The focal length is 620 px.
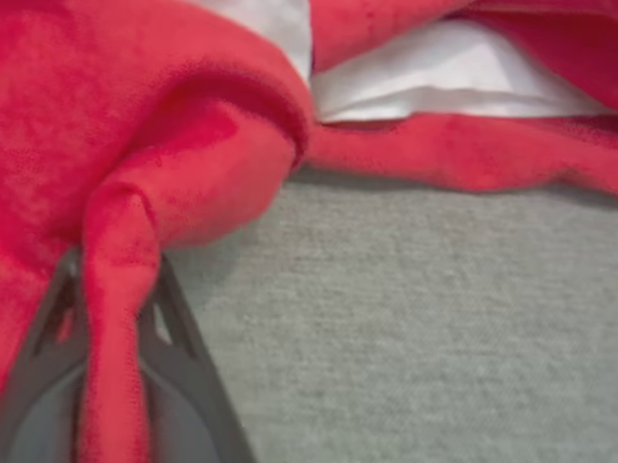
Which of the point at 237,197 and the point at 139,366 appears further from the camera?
the point at 237,197

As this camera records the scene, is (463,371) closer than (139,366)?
No

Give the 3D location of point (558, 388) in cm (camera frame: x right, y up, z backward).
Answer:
(4.6, -3.0, -13.7)

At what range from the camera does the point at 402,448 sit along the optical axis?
0.117 meters

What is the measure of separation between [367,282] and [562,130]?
0.072 metres

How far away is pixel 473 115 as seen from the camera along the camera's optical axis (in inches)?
6.40

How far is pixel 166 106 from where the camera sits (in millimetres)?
97

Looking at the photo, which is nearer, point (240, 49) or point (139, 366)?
point (139, 366)

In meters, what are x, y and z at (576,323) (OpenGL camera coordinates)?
(0.054, -0.019, -0.149)

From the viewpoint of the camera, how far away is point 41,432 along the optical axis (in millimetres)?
65

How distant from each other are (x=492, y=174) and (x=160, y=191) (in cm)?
9.7

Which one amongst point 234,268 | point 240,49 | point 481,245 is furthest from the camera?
point 481,245

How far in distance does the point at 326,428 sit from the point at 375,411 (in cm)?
1.0

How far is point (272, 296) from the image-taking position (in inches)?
4.93

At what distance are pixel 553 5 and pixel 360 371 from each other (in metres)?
0.092

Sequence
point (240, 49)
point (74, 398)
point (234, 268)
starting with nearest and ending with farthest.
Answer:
point (74, 398), point (240, 49), point (234, 268)

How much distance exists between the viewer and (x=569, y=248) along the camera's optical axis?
163mm

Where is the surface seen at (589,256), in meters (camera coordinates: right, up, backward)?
(0.062, -0.006, -0.163)

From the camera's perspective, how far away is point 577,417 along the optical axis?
0.134 meters

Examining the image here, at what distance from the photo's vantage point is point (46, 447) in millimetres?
64

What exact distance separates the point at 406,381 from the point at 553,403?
0.096 feet

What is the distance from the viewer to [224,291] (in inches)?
4.79

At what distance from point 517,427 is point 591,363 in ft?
0.083
